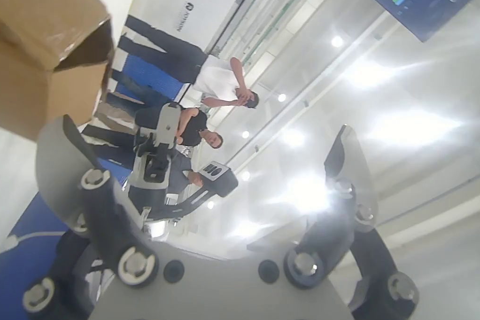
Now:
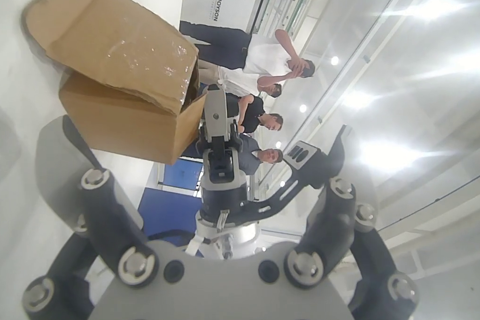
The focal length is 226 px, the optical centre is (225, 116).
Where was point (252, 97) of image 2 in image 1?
[197, 111]
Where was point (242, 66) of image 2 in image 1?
[192, 82]
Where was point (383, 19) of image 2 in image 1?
[326, 72]
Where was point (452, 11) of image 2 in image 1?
[382, 81]
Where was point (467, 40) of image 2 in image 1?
[388, 107]
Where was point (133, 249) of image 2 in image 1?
on the gripper
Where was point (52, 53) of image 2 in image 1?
out of view
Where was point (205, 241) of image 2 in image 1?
hidden
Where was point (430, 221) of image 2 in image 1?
hidden
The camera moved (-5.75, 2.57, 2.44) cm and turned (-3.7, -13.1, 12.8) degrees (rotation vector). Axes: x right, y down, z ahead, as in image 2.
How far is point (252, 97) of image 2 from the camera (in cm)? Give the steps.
Same point in image 1: (197, 111)
Lens distortion: small
With the camera's turn undone = (197, 111) rotated by (3.7, 13.1, -12.8) degrees = (246, 97)
Parallax in x = 246 - 252 = -6 px, too small to triangulate
Depth by eye ≈ 245.8 cm
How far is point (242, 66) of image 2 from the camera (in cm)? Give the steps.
Same point in image 1: (192, 82)
Lens distortion: small
With the camera's turn undone = (192, 82) rotated by (3.7, 13.1, -12.8) degrees = (235, 70)
Parallax in x = 235 - 242 = -7 px, too small to triangulate
Depth by eye ≈ 216.1 cm
